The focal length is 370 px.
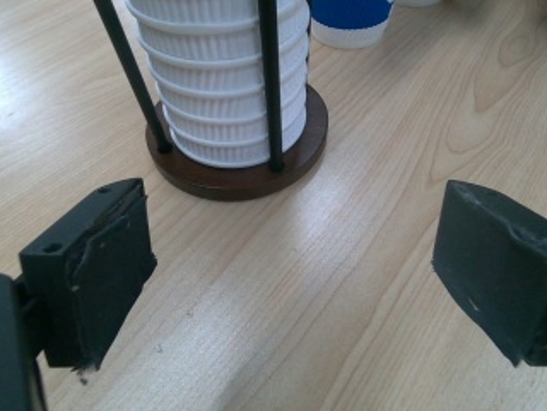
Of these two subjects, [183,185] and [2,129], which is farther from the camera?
[2,129]

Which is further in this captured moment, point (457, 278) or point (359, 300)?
point (359, 300)

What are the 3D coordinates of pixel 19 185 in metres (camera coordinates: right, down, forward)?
(-0.146, -0.011, 0.211)

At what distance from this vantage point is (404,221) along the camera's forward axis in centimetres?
18.8

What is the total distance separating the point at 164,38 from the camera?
0.15 meters

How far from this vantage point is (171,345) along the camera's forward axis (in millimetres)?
155

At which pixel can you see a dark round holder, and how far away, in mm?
(240, 168), 198 mm

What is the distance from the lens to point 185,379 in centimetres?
14.8

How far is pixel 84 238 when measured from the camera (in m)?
0.07

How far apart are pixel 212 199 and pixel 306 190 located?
51 millimetres

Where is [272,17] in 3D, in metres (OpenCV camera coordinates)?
(0.000, -0.067, 0.131)

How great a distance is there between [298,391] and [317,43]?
0.800ft

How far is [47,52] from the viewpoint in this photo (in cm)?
29.3

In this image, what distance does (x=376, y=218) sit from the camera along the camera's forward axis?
0.623 feet

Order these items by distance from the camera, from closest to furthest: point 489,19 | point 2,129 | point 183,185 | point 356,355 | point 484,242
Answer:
point 484,242, point 356,355, point 183,185, point 2,129, point 489,19

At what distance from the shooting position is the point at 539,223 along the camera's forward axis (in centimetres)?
7.8

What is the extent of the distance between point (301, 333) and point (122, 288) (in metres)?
0.09

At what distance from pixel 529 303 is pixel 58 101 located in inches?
11.24
